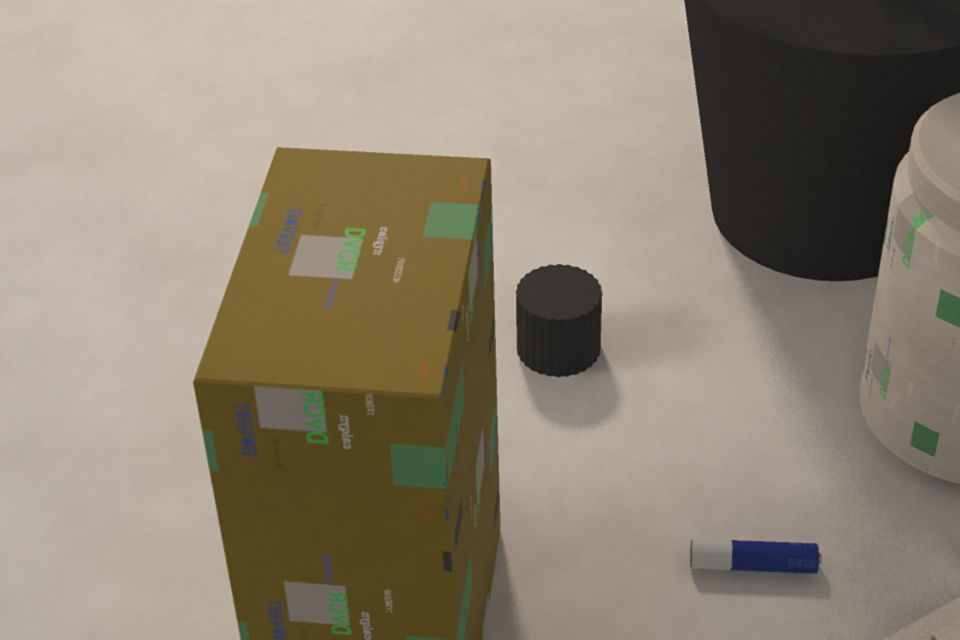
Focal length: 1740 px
**How much more distant than point (357, 280) is the cap seen at (558, 320), in mm? No need to be exact. Just the number.**
190

**In this picture, how far from the camera is the battery seen at (755, 556), in mm? No need to be exact. Just the number.**
604

**Which of these is closer to the viewer: the box seen at (358, 401) or point (898, 149)?**
box seen at (358, 401)

**Answer this for the image: point (874, 263) closer to the camera than point (266, 439)? (Y/N)**
N

**How far does the battery seen at (755, 556) sit from the box seen at (358, 401), in mm? No need to be exact. Just the number.**
211

**I'd like to know the distance between the cap seen at (558, 320) and point (266, 439). (in mm) No need to be exact. Just the number.**
226

